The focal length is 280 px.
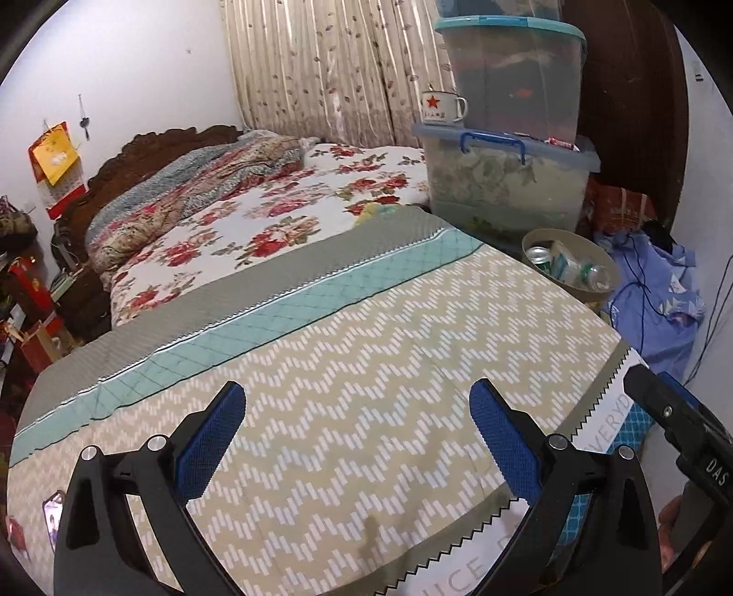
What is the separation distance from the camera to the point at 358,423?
0.240 m

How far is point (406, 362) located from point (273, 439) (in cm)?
15.3

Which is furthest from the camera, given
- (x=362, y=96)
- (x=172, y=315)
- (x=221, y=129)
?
(x=221, y=129)

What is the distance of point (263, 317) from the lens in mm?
375

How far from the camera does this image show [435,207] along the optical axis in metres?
0.713

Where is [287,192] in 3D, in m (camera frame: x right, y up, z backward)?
(-0.306, 0.497, -1.101)

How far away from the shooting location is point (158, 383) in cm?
29.4

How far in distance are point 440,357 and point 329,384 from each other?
11.8 cm

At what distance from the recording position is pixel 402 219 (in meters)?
0.558

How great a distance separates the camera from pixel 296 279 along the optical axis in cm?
44.4

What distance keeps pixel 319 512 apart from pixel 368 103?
64.20 inches

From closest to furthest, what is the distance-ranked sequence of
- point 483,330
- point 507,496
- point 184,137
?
point 507,496, point 483,330, point 184,137

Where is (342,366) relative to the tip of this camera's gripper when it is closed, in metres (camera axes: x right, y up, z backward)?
(-0.017, -0.026, -0.163)

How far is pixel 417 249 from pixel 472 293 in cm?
14.4

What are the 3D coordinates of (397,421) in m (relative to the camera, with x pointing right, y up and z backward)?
(0.035, -0.100, -0.237)

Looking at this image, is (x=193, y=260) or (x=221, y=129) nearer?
(x=193, y=260)

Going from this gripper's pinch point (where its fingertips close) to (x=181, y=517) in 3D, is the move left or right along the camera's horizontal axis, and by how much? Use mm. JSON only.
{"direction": "left", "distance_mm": 38}

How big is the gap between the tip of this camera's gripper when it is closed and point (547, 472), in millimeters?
93

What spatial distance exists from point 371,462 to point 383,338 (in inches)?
5.65

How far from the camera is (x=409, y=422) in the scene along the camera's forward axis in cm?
23.5

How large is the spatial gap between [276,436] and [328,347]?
11.8cm

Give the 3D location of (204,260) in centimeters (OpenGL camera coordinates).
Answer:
(-45.3, 14.2, -72.9)

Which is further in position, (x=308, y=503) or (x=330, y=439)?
(x=330, y=439)

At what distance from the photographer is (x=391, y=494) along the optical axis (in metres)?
0.186

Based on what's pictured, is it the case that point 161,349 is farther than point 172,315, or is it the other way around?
point 172,315

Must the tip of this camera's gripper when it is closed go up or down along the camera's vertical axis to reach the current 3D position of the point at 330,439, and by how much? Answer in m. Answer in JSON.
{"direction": "down", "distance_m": 0.081}

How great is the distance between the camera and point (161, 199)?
125.7 centimetres
